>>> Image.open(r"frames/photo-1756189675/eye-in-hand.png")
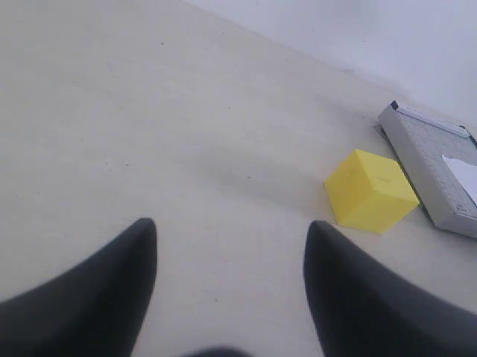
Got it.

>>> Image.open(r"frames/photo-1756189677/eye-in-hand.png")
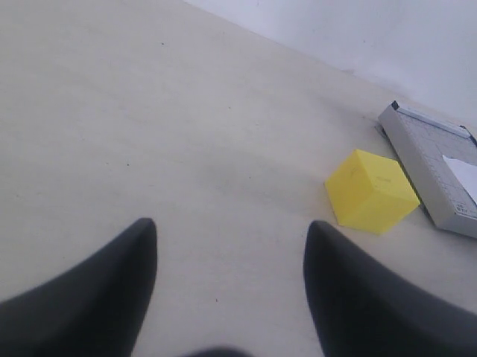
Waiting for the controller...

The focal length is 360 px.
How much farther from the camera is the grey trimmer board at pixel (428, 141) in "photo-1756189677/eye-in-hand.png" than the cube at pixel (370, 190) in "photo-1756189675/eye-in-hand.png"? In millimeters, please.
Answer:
194
